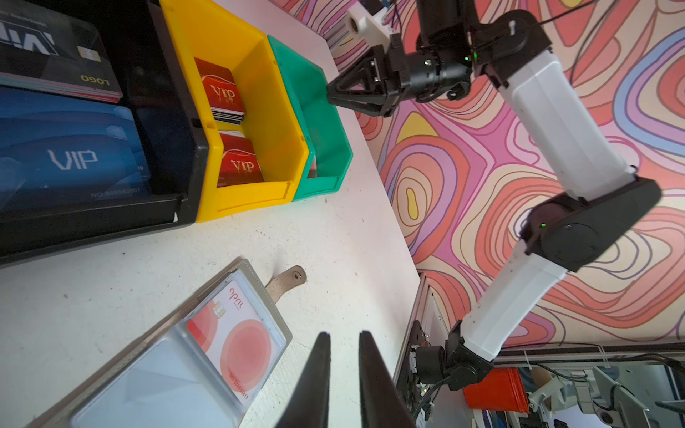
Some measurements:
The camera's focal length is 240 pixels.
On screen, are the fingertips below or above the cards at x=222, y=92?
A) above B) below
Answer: B
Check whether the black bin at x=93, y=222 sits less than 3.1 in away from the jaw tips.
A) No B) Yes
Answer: A
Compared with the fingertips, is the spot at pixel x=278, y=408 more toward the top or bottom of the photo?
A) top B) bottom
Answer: B
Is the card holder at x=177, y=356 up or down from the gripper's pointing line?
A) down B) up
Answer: A
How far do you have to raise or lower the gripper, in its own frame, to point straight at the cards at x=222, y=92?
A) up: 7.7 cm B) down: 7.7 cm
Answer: A
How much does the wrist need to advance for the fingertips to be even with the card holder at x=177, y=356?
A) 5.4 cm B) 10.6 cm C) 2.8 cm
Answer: A
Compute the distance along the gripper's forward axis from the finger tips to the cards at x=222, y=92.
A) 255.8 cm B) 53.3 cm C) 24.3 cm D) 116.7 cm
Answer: C
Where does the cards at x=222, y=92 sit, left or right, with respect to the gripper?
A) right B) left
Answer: B
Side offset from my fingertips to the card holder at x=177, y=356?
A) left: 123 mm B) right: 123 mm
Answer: A
